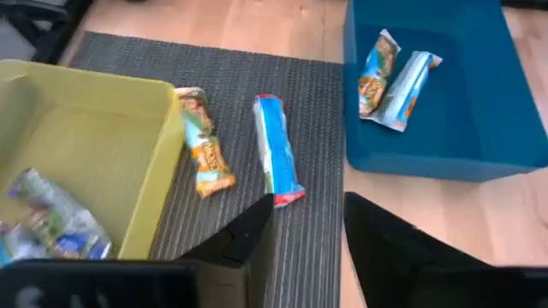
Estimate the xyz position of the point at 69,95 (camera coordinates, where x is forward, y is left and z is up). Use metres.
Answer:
(0.299, 0.226, 0.067)

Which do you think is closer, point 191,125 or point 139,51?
point 191,125

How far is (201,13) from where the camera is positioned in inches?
15.87

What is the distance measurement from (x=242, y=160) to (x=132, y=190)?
4.66 inches

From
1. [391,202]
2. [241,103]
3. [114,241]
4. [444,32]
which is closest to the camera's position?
[114,241]

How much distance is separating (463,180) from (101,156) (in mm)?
403

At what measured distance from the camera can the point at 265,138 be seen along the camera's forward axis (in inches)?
11.71

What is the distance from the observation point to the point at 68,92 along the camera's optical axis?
0.295 m

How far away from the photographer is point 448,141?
0.338 m

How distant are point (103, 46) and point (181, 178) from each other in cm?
22.4

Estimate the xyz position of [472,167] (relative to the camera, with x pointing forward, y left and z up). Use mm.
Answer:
(272, -194, -10)

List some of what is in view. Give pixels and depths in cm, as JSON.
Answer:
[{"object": "blue bar", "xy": [276, 156], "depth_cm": 29.0}]

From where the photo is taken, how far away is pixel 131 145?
30.6 centimetres

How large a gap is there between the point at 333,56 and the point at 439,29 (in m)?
0.172

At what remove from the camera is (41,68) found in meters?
0.269

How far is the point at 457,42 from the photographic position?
400 millimetres

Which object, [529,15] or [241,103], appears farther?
[529,15]

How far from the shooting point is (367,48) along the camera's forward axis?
0.391m
